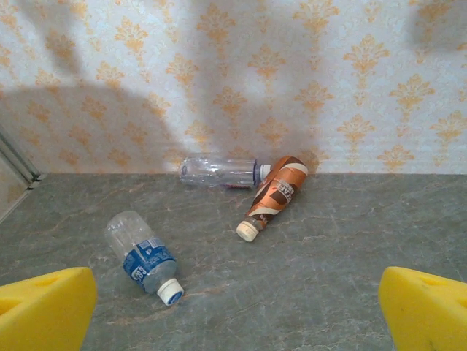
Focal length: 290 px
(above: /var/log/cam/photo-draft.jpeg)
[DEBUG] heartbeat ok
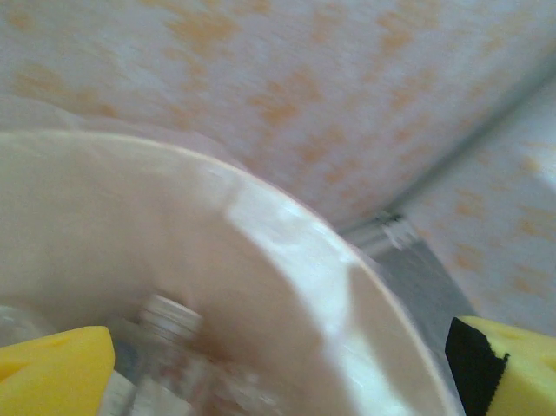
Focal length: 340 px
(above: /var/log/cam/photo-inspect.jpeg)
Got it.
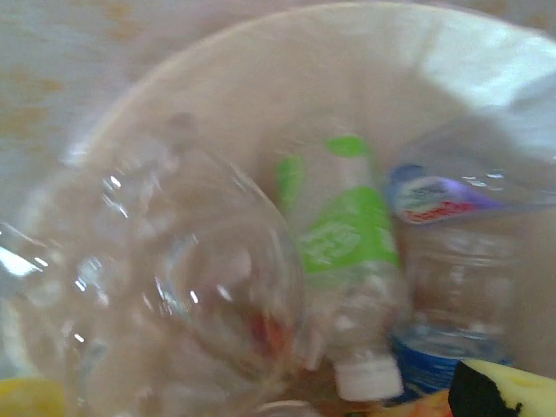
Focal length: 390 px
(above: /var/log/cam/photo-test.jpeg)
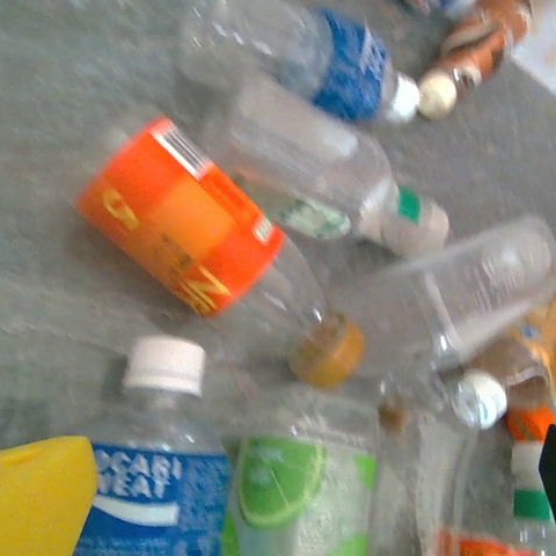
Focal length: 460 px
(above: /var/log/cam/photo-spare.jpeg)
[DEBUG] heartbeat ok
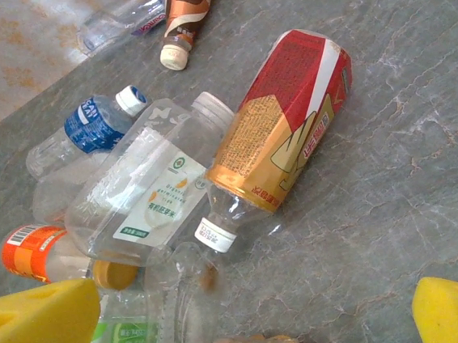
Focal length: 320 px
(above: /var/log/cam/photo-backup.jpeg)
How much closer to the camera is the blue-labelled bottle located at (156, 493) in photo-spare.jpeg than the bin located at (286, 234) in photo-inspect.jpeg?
0.024 m

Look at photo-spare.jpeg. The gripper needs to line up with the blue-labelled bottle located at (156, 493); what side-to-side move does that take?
0.053 m to the left

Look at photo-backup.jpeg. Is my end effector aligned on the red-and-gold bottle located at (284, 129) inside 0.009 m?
no

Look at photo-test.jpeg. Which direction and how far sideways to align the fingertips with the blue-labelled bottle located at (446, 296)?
0.114 m to the right

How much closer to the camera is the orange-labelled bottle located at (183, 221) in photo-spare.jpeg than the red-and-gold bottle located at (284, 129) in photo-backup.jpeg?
0.041 m

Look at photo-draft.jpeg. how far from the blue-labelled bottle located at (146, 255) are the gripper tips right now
0.346 m

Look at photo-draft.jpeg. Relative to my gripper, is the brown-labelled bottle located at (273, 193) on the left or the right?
right

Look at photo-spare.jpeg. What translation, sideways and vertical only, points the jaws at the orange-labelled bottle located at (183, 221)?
0.055 m to the left / 0.011 m up

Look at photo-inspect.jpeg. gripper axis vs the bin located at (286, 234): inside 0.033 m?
yes

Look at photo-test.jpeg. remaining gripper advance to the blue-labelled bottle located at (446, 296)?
0.128 m

